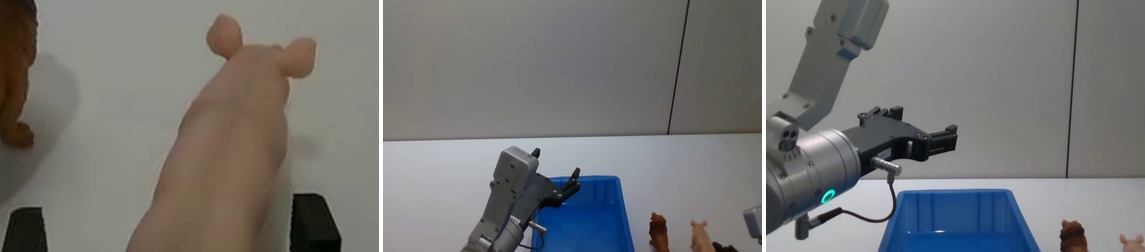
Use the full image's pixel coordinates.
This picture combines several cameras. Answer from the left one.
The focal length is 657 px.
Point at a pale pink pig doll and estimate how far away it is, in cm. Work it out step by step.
Pixel: (228, 154)
Edges: (162, 170), (271, 202)
Size in pixels = √((271 - 162)² + (202 - 170)²) = 114 px
Actual size ≈ 2.8 cm
Depth = focal length × actual size / size in pixels = 657 × 2.8 / 114 = 16.1 cm
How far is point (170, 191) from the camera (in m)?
0.158
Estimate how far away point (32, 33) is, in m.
0.192
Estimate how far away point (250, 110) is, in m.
0.176
